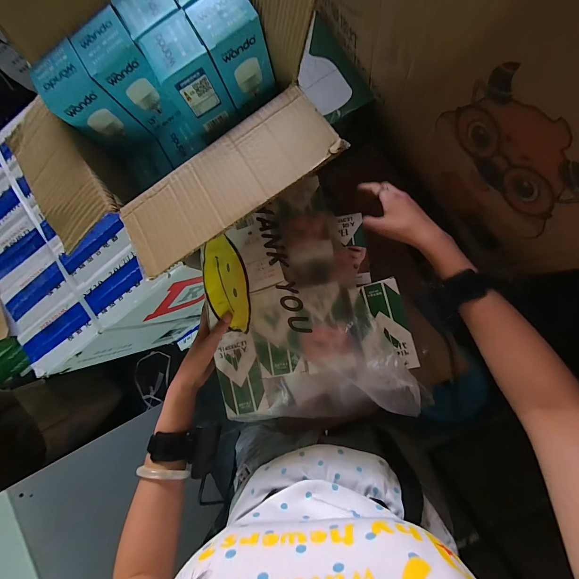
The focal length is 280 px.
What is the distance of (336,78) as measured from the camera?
1.527 feet

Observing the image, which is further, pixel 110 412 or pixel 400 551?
pixel 110 412

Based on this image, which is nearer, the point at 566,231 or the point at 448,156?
the point at 566,231

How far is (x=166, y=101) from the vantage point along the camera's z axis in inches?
17.59

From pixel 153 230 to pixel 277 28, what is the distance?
11.34 inches

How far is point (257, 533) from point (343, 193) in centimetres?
55.5

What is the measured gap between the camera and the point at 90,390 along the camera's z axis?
123.9cm

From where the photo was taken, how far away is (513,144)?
273 millimetres

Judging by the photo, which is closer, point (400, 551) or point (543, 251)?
point (400, 551)

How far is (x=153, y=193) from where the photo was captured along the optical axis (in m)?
0.373

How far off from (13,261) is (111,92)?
0.406 meters

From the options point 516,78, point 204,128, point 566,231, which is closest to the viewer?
point 516,78

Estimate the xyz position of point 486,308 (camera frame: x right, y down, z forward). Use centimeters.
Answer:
(23.3, 2.2, 33.5)

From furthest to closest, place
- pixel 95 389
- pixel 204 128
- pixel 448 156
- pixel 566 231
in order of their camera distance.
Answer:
1. pixel 95 389
2. pixel 204 128
3. pixel 448 156
4. pixel 566 231

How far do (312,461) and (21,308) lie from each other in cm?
61.1

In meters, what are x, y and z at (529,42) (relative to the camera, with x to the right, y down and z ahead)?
(0.176, -0.181, 0.208)

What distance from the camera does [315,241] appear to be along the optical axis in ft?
1.440

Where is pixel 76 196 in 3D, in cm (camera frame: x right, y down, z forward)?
(-29.6, -12.9, 39.5)

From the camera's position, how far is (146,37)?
35.8 centimetres

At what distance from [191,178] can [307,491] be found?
1.307 feet

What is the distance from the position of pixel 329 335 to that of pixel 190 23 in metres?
0.441

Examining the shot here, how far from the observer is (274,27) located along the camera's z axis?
0.345 metres

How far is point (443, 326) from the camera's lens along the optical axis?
1.259 feet
